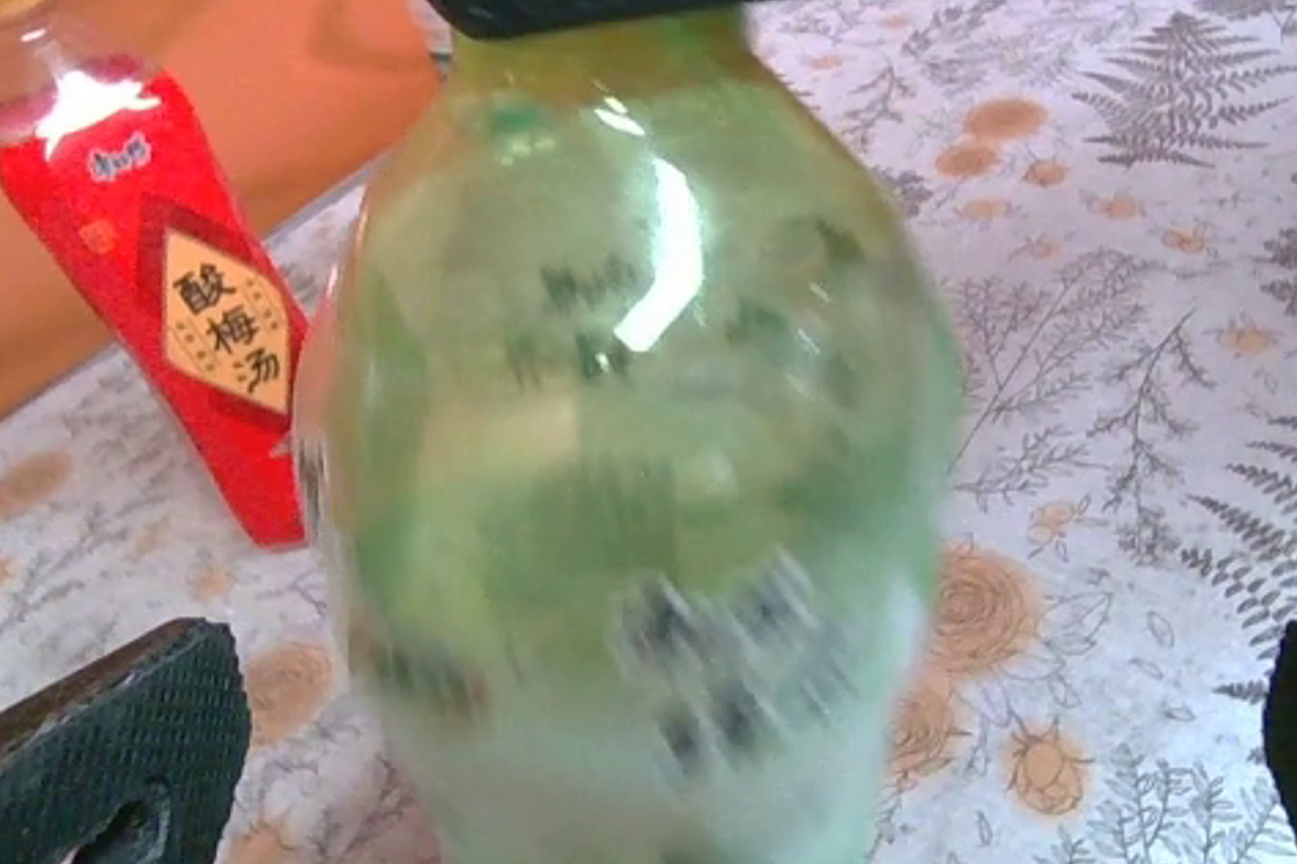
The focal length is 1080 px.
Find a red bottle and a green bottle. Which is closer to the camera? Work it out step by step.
Red bottle: at (89, 135), depth: about 30.1 cm
Green bottle: at (632, 390), depth: about 8.1 cm
Compare the depths: 8.1 < 30.1
Closer to the camera: green bottle
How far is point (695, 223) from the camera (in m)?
0.09
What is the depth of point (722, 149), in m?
0.09
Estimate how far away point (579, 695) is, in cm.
8.4
